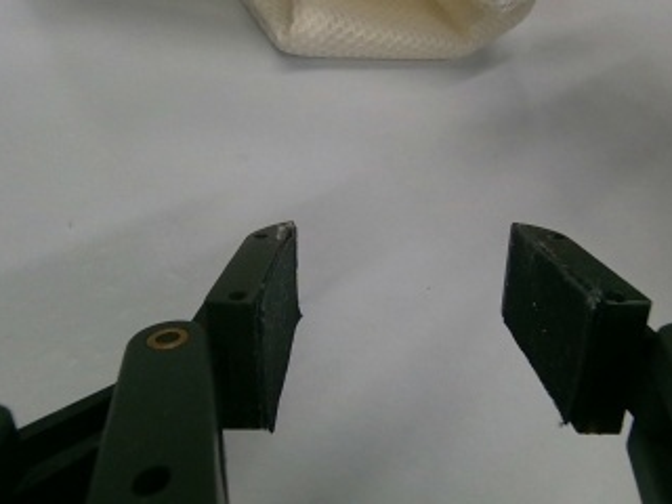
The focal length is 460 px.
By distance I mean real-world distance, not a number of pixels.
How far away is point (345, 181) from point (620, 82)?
0.191 meters

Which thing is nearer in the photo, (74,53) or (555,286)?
(555,286)

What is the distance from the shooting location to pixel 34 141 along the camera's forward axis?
0.464 ft

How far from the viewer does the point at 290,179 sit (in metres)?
0.163

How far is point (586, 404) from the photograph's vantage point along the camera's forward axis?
7.4 centimetres

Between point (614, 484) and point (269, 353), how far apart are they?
15.7 centimetres

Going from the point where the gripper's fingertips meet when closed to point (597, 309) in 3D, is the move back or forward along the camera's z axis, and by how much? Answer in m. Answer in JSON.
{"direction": "back", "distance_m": 0.042}

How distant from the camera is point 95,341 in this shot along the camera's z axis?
0.127 m

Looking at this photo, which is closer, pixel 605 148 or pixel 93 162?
pixel 93 162

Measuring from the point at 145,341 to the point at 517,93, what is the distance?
21.0cm

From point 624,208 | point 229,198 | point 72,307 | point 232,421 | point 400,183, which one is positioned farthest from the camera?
point 624,208

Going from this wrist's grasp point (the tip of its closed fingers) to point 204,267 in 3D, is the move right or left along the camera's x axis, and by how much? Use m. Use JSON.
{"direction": "left", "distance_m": 0.056}

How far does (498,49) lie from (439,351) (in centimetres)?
15.8

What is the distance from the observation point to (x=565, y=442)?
16.1 centimetres

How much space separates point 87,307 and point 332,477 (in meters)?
0.085

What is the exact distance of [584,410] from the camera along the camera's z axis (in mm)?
75

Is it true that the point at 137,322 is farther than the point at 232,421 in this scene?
Yes

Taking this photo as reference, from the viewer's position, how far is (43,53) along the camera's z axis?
0.152 meters

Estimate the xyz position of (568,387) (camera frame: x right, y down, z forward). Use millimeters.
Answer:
(40, 23, 76)

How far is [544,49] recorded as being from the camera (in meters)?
0.237

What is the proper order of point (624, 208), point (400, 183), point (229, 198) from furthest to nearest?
point (624, 208), point (400, 183), point (229, 198)

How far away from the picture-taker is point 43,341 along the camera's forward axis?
0.123 meters

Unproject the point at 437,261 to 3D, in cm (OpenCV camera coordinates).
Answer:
(3.9, 0.4, 17.1)

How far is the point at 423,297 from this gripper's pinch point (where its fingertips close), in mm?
57

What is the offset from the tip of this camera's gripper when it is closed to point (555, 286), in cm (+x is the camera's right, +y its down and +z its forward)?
(2.5, 0.4, -3.0)

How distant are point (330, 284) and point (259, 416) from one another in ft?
0.268

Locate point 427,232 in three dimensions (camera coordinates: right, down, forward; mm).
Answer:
(35, -8, 174)
